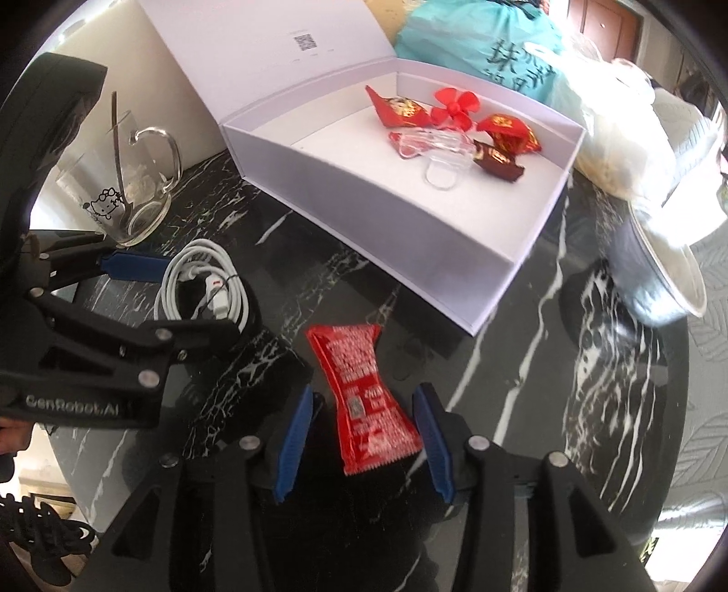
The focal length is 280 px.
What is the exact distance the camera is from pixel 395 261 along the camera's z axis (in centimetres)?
14.6

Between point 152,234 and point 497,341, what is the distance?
30.1 cm

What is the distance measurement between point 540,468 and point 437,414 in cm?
4.3

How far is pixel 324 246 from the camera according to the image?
18.4 cm

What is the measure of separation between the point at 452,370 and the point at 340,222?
0.10m

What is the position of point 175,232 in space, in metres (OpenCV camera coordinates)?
(-0.170, -0.065, 0.209)

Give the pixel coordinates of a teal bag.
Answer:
(492, 41)

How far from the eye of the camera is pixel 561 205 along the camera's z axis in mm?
192

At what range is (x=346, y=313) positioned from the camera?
0.16 metres

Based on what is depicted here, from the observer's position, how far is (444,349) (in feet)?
0.47

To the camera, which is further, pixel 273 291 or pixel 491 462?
pixel 273 291

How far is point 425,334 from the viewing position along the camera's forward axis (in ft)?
0.49

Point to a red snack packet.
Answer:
(364,391)

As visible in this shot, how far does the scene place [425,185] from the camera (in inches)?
7.71

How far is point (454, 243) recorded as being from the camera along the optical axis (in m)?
0.10

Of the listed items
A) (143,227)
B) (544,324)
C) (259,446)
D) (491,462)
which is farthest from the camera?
(143,227)

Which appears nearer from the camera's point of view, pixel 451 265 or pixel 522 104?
pixel 451 265

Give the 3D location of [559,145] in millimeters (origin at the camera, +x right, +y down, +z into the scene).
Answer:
(190, -152, 189)

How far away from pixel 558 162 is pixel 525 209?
0.10m

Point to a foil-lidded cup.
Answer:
(659, 278)
